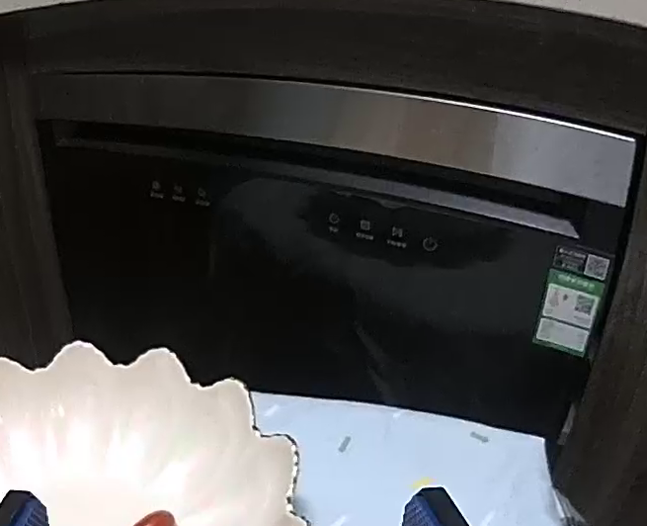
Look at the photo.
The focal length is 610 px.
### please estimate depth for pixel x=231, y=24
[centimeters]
Roughly 46.9 cm

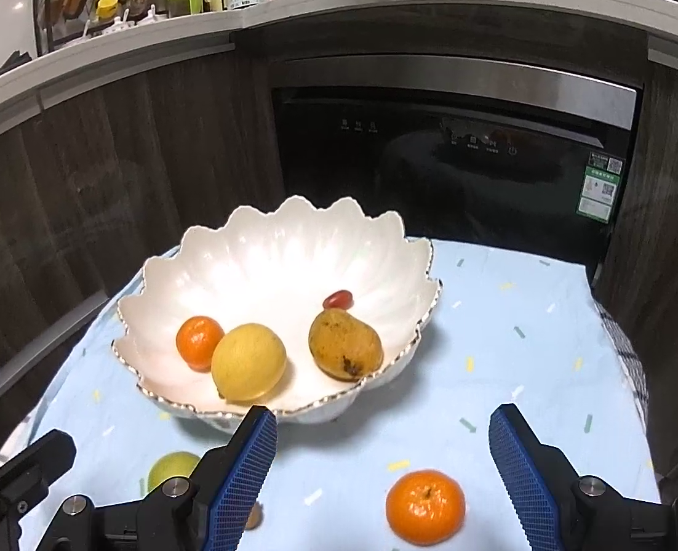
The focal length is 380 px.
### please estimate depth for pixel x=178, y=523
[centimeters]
Roughly 5.9 cm

